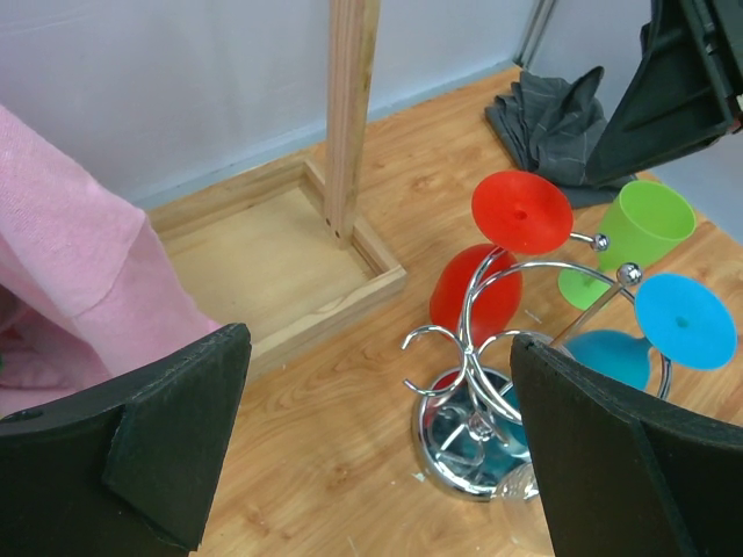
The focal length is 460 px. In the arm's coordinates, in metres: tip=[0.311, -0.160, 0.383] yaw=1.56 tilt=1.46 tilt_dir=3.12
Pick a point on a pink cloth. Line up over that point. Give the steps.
Pink cloth: at (96, 306)
Where the gripper would land: (347, 501)
Gap right in the image ≈ -0.113 m
Gap up in the image ≈ 0.025 m
Image right, in the arm's axes = (cos(yaw), sin(yaw)) = (cos(1.56), sin(1.56)) = (0.011, 1.000)
Image up, in the arm's axes = (-sin(yaw), cos(yaw)) = (-1.000, 0.011)
Move = gap right · image right + gap up · image up = -0.113 · (0.011, 1.000) + 0.025 · (-1.000, 0.011) = (-0.026, -0.113) m
Target = tip + move = (0.311, -0.160) + (-0.026, -0.113) = (0.285, -0.273) m
Distance to move = √((-0.026)² + (-0.113)²) = 0.116 m
Lined up to begin with (within 0.02 m)? 0.116 ≥ 0.02, so no
